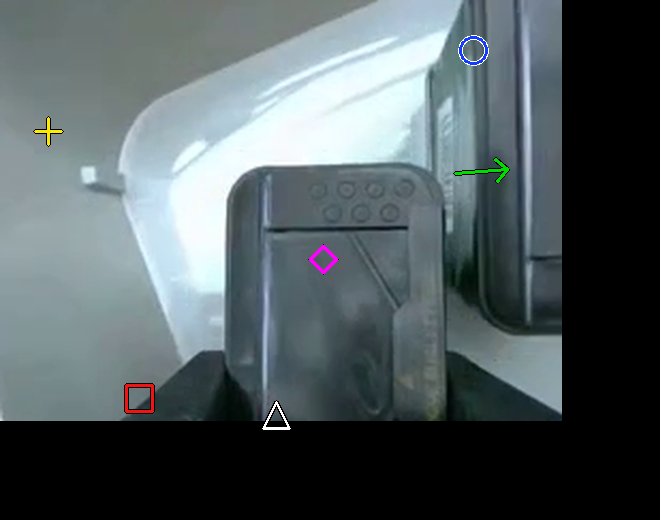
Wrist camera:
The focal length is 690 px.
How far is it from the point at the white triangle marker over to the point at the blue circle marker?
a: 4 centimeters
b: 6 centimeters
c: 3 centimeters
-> b: 6 centimeters
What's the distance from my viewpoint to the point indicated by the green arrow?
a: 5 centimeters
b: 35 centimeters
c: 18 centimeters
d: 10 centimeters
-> d: 10 centimeters
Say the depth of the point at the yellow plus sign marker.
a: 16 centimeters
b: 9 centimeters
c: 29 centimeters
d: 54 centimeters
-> a: 16 centimeters
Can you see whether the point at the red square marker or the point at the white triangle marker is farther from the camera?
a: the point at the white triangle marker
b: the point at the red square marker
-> b: the point at the red square marker
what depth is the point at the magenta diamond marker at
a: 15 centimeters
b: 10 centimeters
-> b: 10 centimeters
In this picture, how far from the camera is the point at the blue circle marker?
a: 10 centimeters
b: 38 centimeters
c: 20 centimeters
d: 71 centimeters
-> a: 10 centimeters
